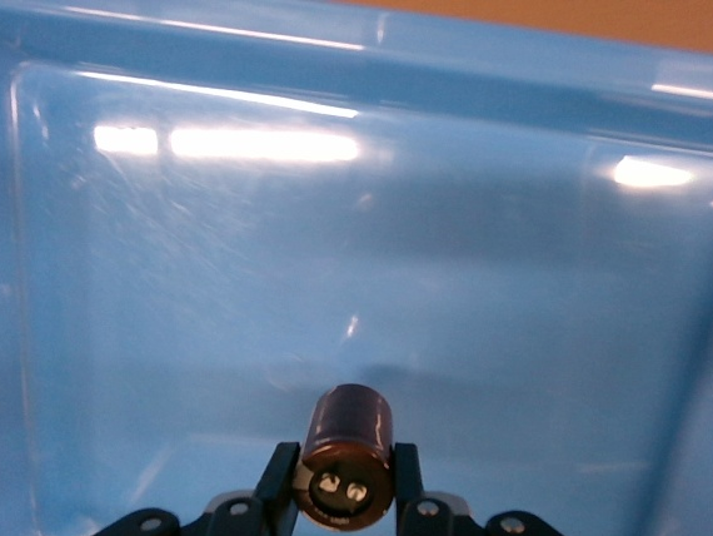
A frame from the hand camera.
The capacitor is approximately 2.6cm in width.
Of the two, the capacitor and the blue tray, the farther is the blue tray.
